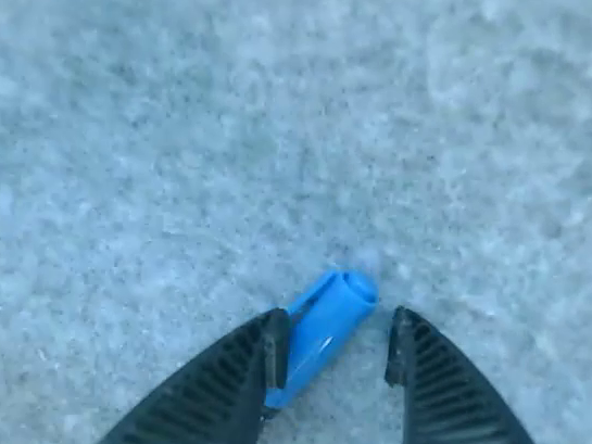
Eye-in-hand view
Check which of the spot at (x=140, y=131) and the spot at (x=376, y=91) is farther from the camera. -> The spot at (x=140, y=131).
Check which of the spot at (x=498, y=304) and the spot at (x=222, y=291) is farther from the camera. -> The spot at (x=222, y=291).
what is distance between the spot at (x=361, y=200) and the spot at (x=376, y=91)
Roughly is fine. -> 3 centimetres.
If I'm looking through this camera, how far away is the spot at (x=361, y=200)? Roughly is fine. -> 12 centimetres.
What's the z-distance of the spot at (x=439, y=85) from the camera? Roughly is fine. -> 11 centimetres.
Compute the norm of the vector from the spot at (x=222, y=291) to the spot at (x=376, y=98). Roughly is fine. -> 7 centimetres.
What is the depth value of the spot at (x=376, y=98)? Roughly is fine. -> 12 centimetres.
